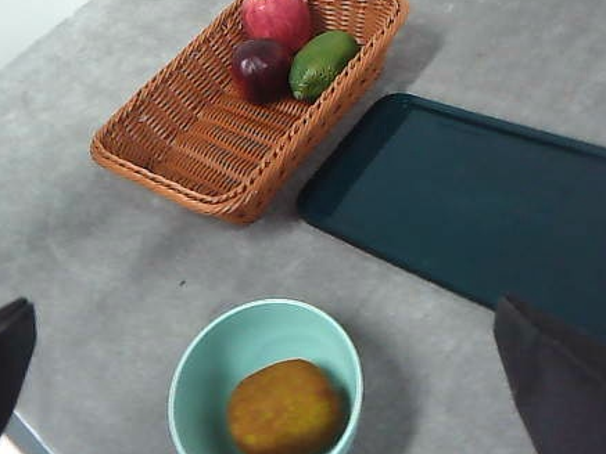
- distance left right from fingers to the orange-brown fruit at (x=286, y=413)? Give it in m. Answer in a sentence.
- Lining my fingers up with the orange-brown fruit at (x=286, y=413) takes a sideways move of 0.012 m to the right.
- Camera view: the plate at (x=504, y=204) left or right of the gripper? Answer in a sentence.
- To grasp the plate at (x=504, y=204), the jaws have to slide right.
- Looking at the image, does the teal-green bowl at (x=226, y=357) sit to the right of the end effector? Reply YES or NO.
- NO
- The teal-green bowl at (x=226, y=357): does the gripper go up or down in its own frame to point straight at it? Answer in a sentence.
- To aim directly at the teal-green bowl at (x=226, y=357), the end effector must shift, in its own frame, down.
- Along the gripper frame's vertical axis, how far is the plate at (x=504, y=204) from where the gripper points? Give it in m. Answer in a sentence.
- In the end effector's frame, the vertical correction needed to align with the plate at (x=504, y=204) is 0.127 m down.
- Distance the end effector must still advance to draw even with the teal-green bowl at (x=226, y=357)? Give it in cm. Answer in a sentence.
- In the pointing direction, the distance still to close between the jaws and the teal-green bowl at (x=226, y=357) is 24.3 cm.
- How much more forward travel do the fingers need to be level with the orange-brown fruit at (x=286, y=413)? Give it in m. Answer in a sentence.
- The forward offset of the orange-brown fruit at (x=286, y=413) from the gripper's fingertips along the gripper's pointing direction is 0.193 m.
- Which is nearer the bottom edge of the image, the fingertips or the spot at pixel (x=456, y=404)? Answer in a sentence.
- The spot at pixel (x=456, y=404) is closer to the bottom edge than the fingertips.
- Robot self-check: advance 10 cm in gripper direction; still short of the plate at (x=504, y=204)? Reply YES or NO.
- YES
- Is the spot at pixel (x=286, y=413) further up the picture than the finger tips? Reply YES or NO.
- NO.
